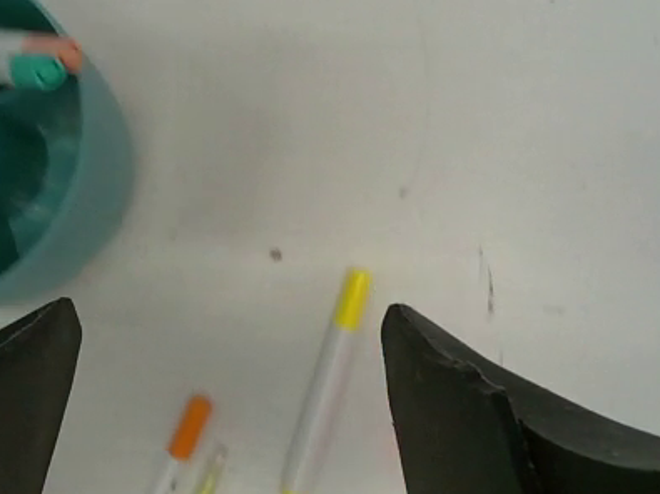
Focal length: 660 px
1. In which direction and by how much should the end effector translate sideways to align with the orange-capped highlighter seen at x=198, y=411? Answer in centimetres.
Left by 2.4 centimetres
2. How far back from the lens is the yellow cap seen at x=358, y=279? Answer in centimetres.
33.7 centimetres
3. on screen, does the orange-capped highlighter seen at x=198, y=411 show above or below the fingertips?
Below
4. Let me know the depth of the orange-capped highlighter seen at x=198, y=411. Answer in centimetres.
33.6 centimetres
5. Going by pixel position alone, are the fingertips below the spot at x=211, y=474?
No
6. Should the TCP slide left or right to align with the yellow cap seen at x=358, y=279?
Right
